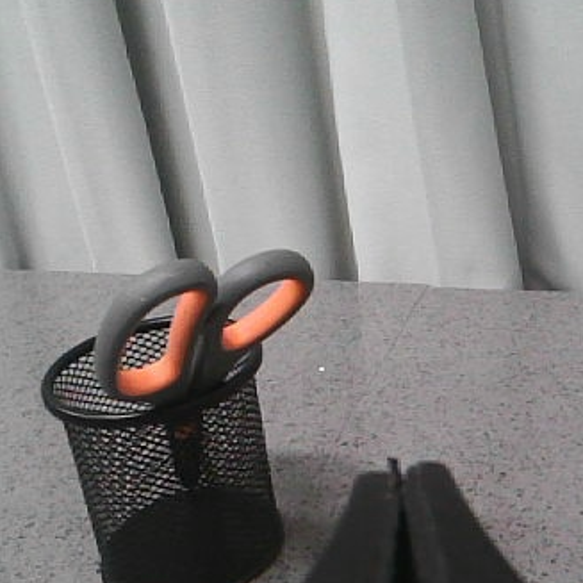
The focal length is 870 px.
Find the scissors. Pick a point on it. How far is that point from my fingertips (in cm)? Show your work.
Where the fingertips would meet: pixel (409, 535), depth ≈ 11.7 cm
Scissors: pixel (209, 343), depth ≈ 30.9 cm
Forward = object depth - fingertip depth = 30.9 - 11.7 = 19.2 cm
Right of the fingertips ≈ -7.0 cm
Down from the fingertips ≈ -1.6 cm
Straight-line distance = sqrt(forward^2 + right^2 + down^2) = sqrt(19.2^2 + (-7.0)^2 + (-1.6)^2) = 20.5 cm
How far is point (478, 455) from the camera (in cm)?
45.2
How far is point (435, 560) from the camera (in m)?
0.09
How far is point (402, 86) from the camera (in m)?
0.61
